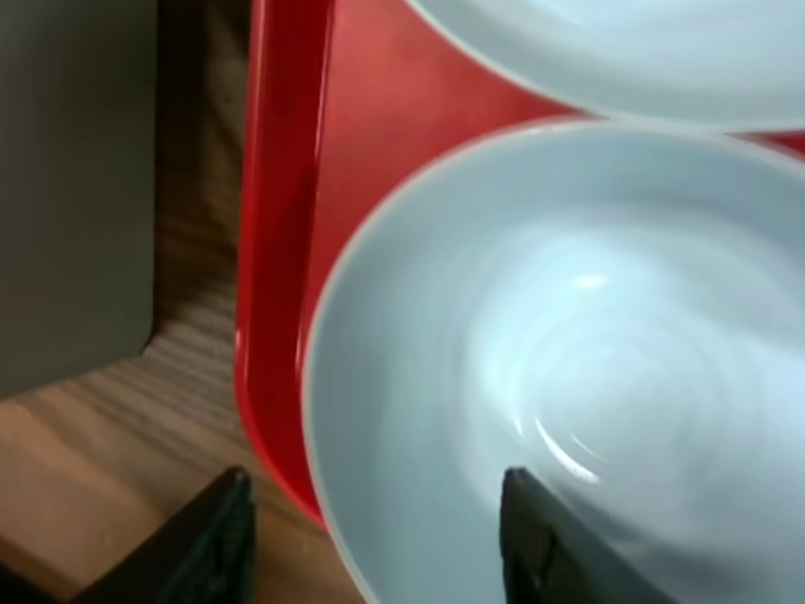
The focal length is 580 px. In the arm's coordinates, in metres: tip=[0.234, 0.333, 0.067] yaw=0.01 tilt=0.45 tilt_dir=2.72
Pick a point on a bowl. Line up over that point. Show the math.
Bowl: pixel (633, 313)
Spot straight below the gripper: (472, 364)
Error right in the picture ≈ 0.036 m
Error up in the picture ≈ 0.019 m
Picture right, in the arm's axes = (cos(yaw), sin(yaw)) = (cos(0.01), sin(0.01)) = (1.000, 0.010)
Picture up, in the arm's axes = (-sin(yaw), cos(yaw)) = (-0.010, 1.000)
Move = error right × picture right + error up × picture up = 0.036 × (1.000, 0.010) + 0.019 × (-0.010, 1.000) = (0.036, 0.019) m
Goal = tip + move = (0.234, 0.333) + (0.036, 0.019) = (0.270, 0.352) m
Length of the move = √(0.036² + 0.019²) = 0.041 m
Lined up before the move (within 0.02 m)? 0.041 ≥ 0.02, so no
